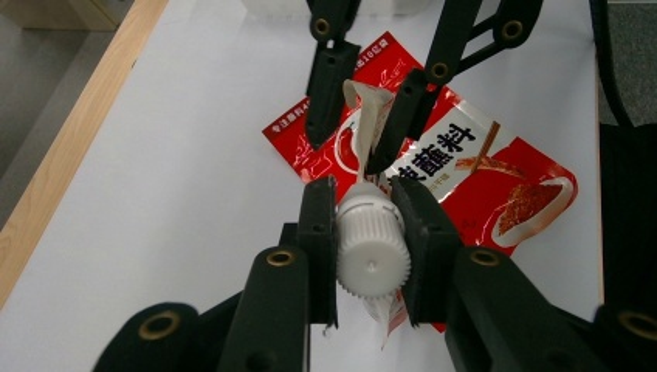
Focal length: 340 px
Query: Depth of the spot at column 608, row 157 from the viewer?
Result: 32.7 cm
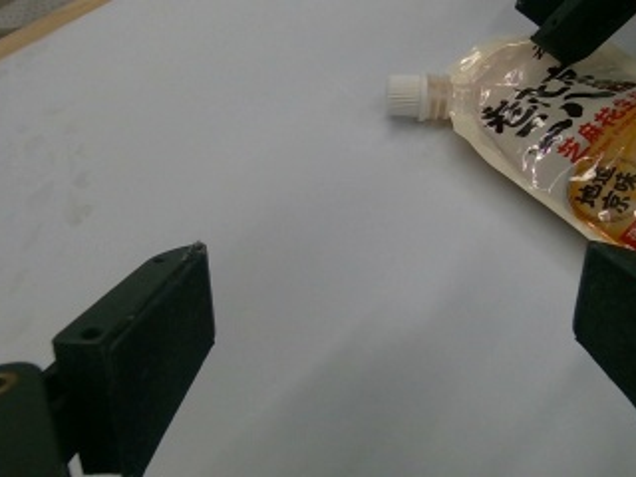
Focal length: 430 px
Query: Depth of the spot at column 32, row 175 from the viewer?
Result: 22.9 cm
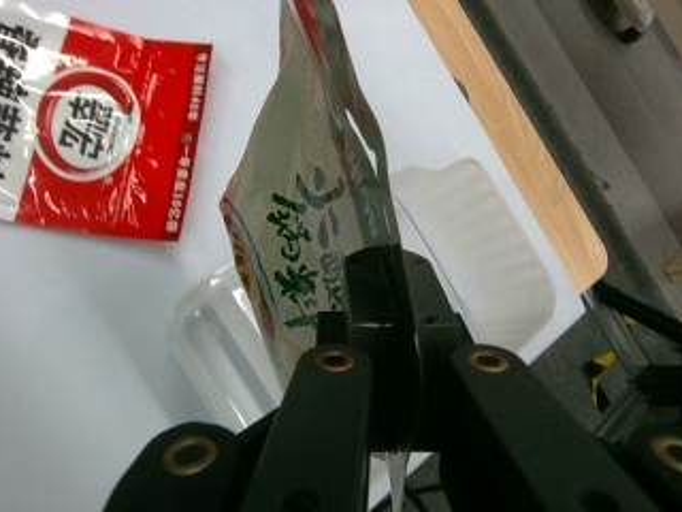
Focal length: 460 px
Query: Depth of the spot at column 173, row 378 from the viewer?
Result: 30.4 cm
